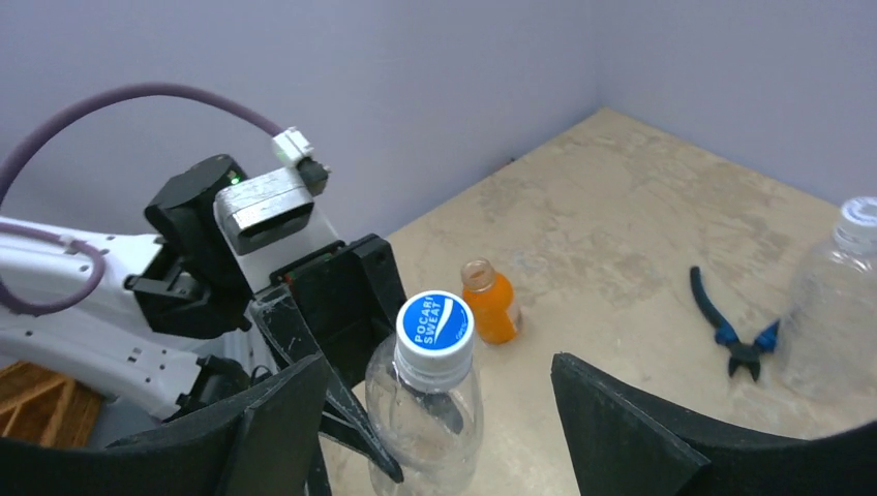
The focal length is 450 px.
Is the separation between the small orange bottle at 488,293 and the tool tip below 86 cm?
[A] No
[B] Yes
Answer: B
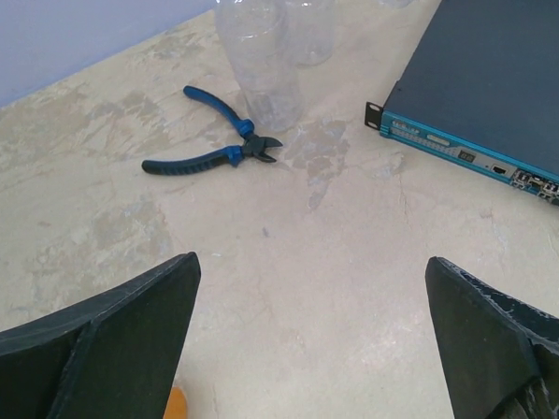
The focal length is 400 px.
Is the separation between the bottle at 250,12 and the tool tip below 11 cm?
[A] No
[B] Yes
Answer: A
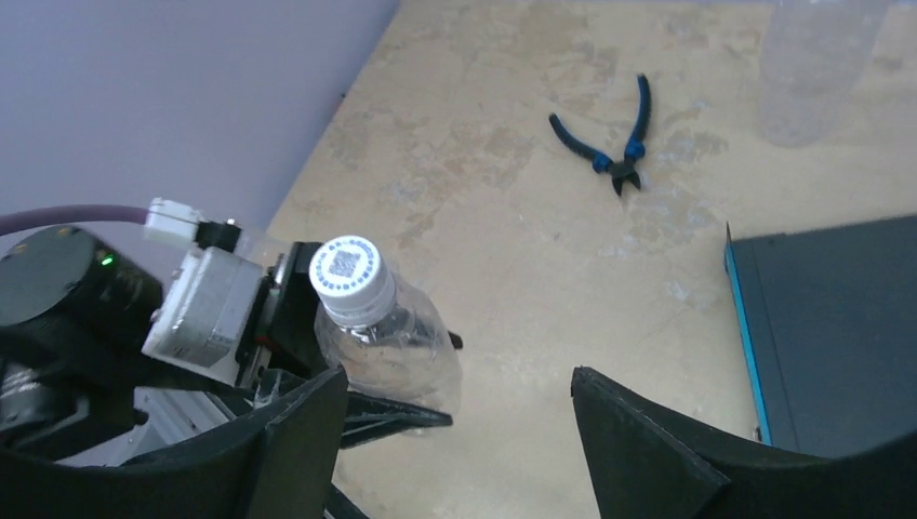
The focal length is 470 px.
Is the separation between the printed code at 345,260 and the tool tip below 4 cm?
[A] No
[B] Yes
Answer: A
